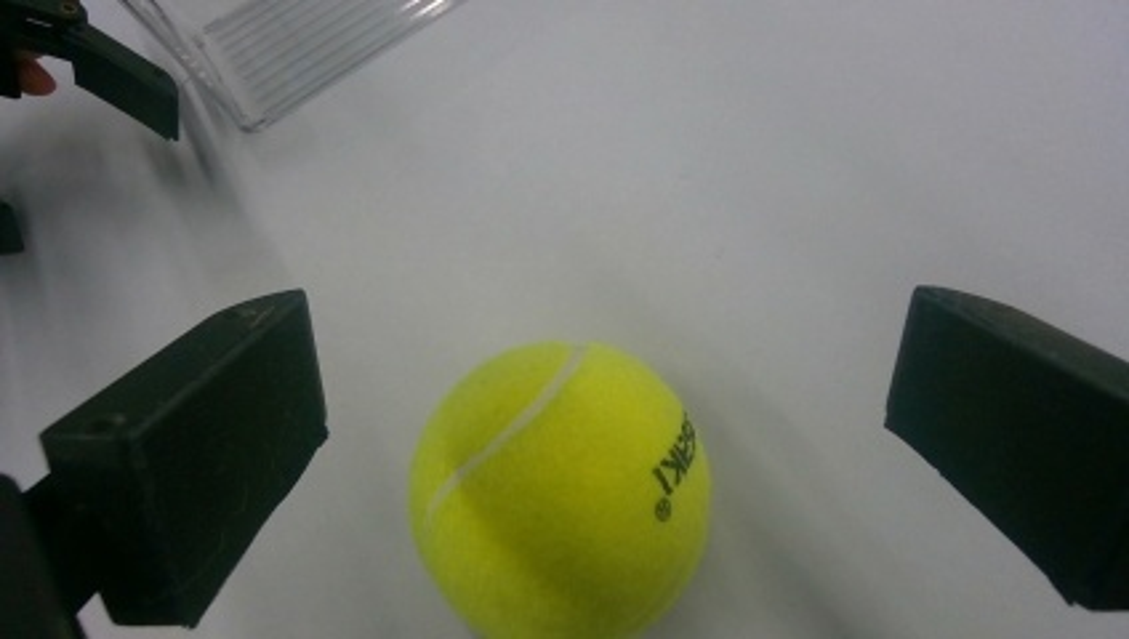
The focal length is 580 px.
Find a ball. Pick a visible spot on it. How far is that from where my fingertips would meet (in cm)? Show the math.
Where the fingertips would meet: pixel (608, 363), depth ≈ 11.2 cm
Ball: pixel (560, 485), depth ≈ 10.2 cm
Forward = object depth − fingertip depth = 10.2 − 11.2 = -1.0 cm
Right of the fingertips ≈ -0.9 cm
Down from the fingertips ≈ 2.1 cm
Total distance = √(forward² + right² + down²) = √((-1.0)² + (-0.9)² + 2.1²) = 2.5 cm
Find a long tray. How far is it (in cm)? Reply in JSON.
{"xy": [307, 41], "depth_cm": 27.7}
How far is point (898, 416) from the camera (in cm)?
8.7
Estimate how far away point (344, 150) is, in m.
0.243
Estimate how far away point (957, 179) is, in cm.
18.1
